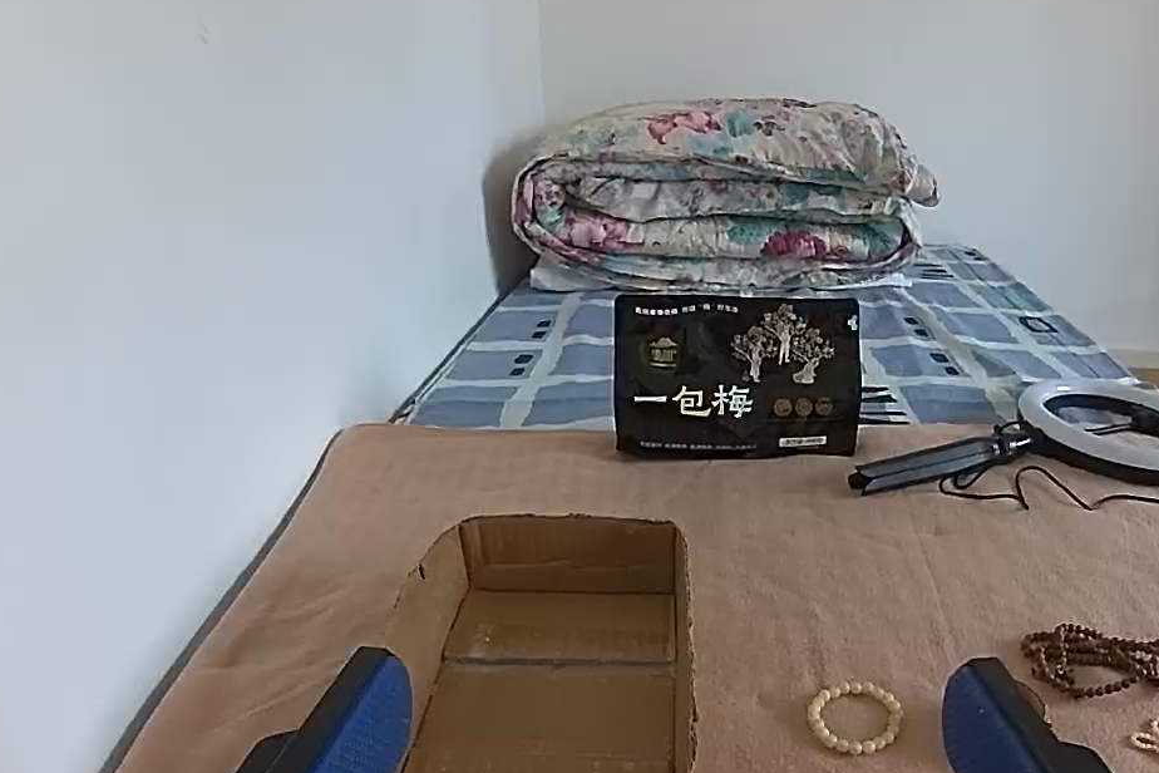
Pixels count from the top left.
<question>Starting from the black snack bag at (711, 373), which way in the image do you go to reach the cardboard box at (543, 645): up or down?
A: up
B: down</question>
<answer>B</answer>
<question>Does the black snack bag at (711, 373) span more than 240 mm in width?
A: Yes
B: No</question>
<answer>B</answer>
